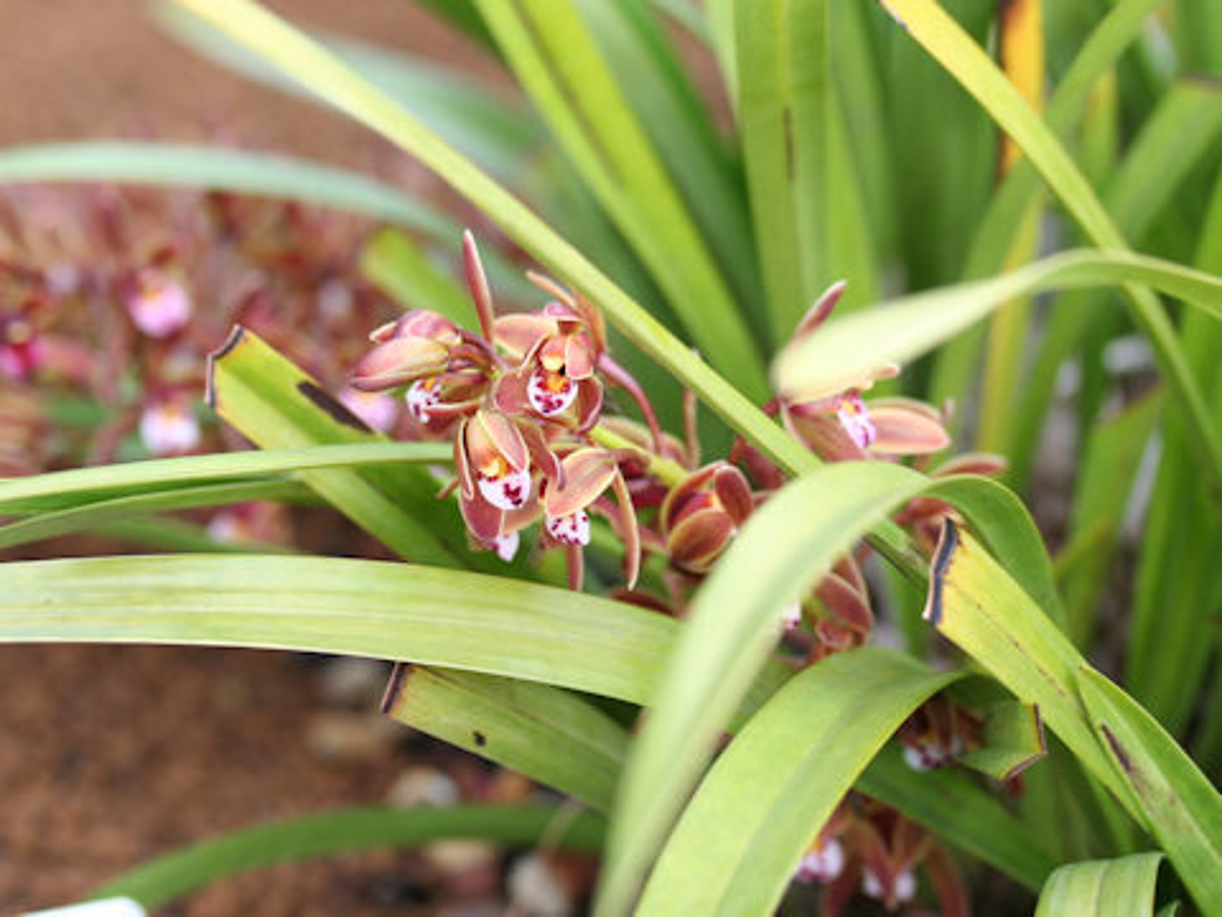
Q: Measure longest side of the orchid petal at (581, 482).
A: 24 mm
Q: Measure longest side of the leaf tip at (940, 569).
A: 30 mm
Q: Which would the camera see as farther away: the green leaf at (347, 841) or the orchid flower cluster at (515, 416)?
A: the green leaf
Q: Does the orchid petal at (581, 482) measure less than 31 mm from side to side? True or false?
A: true
Q: The leaf tip at (940, 569) — depth?
A: 574 mm
